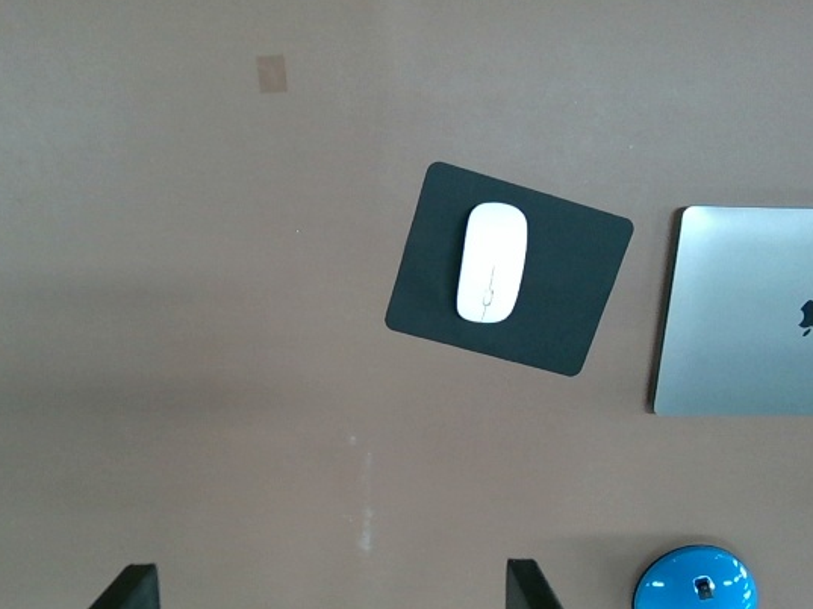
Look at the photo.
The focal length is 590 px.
### Along the tool's pointing axis, how far past the tip is the mouse?
Approximately 38.6 centimetres

### Distance and direction, both horizontal and vertical, from the gripper's aim to the mouse?
12.1 centimetres right, 11.9 centimetres up

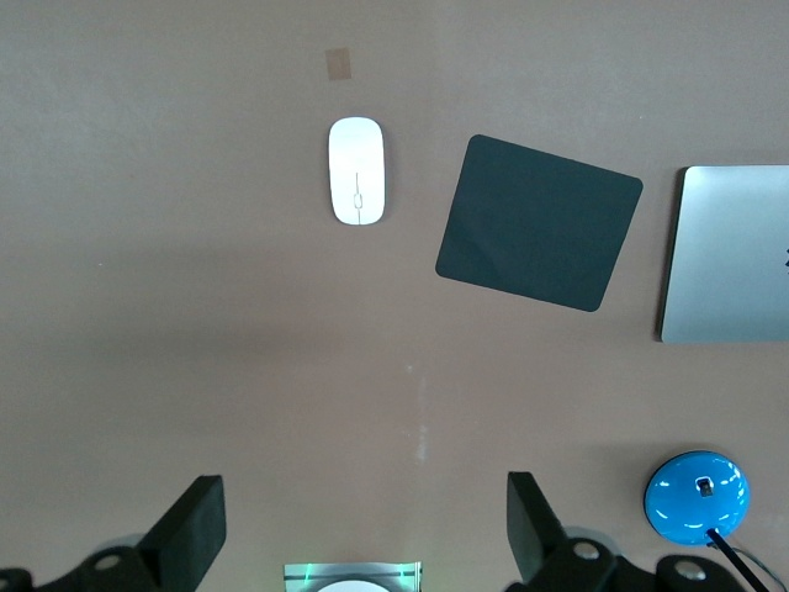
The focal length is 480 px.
### Along the tool's pointing axis, how far past the tip is the mouse?
Approximately 37.1 centimetres

### Distance and direction, both horizontal and vertical, from the gripper's aim to the mouse?
3.4 centimetres left, 16.3 centimetres up

